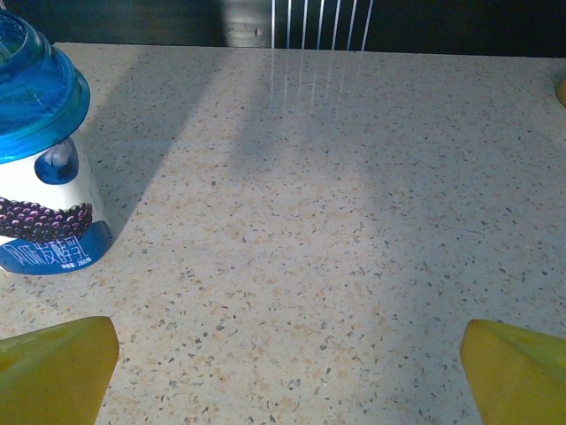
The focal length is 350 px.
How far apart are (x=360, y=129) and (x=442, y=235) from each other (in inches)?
4.93

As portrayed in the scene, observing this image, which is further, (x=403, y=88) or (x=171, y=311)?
(x=403, y=88)

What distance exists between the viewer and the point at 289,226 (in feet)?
0.743

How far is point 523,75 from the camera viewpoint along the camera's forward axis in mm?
392

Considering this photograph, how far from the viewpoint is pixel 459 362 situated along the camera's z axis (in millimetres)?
169

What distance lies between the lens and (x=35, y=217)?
0.516 feet

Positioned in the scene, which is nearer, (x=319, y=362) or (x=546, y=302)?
(x=319, y=362)

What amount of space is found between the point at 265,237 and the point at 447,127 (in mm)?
209

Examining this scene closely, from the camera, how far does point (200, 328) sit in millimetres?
177

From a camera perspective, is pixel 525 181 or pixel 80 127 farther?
pixel 80 127

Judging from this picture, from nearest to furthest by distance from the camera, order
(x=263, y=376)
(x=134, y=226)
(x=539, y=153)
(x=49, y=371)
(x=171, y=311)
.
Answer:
(x=49, y=371) < (x=263, y=376) < (x=171, y=311) < (x=134, y=226) < (x=539, y=153)

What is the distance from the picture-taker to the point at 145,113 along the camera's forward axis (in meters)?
0.312

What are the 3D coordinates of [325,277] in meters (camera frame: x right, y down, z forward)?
(0.024, 0.038, 0.200)

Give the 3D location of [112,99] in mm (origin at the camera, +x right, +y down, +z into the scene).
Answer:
(-163, -107, 327)

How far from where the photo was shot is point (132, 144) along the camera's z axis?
0.281 m

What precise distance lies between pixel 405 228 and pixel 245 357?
131 millimetres

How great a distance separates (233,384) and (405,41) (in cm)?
42.7

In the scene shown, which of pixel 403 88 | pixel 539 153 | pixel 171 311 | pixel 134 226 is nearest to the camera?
pixel 171 311

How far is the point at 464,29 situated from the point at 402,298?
37.8 centimetres

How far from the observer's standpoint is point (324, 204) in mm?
240

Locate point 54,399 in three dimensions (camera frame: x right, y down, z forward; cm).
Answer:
(-4.7, 3.9, 7.0)

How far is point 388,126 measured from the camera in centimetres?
31.1

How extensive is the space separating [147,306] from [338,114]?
0.233 m
